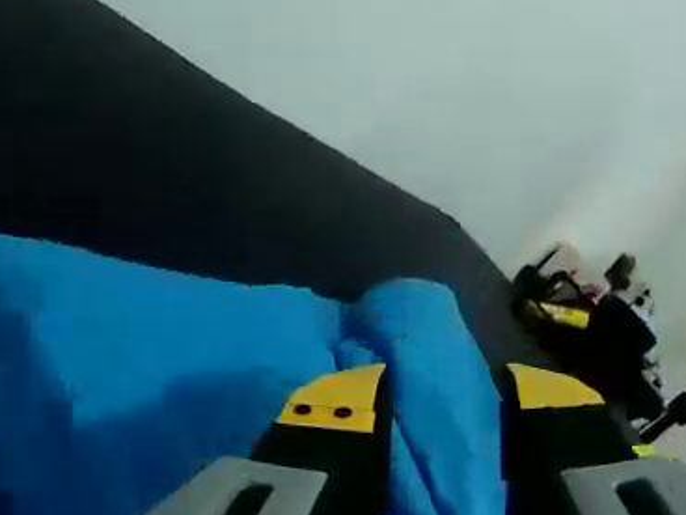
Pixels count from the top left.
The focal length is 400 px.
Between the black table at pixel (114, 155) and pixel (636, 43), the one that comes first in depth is the black table at pixel (114, 155).
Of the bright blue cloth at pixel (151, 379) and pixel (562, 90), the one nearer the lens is the bright blue cloth at pixel (151, 379).
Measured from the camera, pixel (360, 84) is 51.2 centimetres away.
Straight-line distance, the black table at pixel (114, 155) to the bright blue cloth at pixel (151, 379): 13.9 centimetres.
